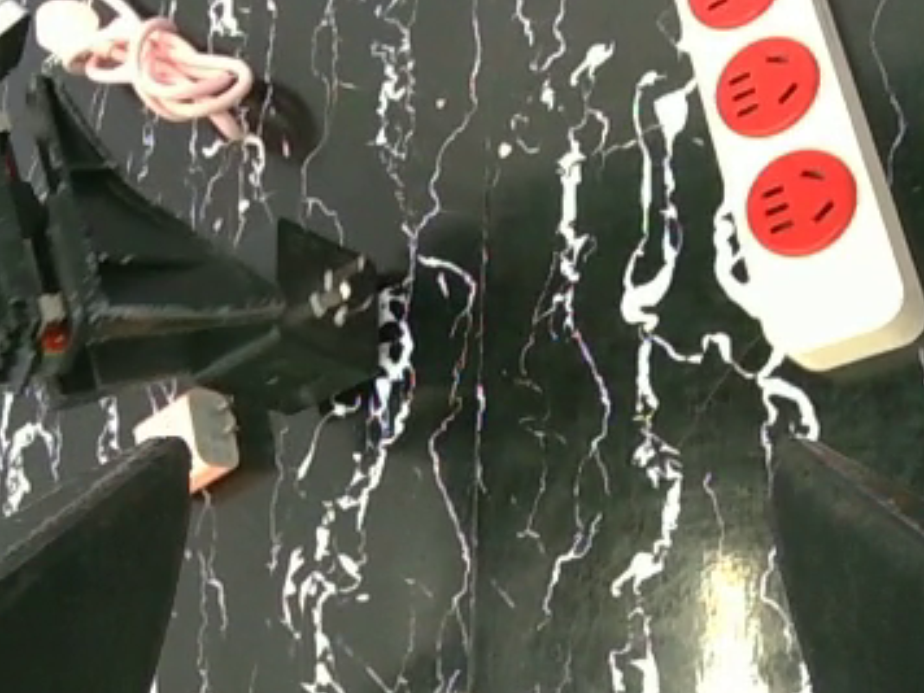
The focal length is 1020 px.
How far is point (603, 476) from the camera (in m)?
0.387
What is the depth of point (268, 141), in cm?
54.3
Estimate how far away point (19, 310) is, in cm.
35.2
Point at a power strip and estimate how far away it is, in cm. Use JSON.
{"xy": [831, 294], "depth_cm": 31.9}
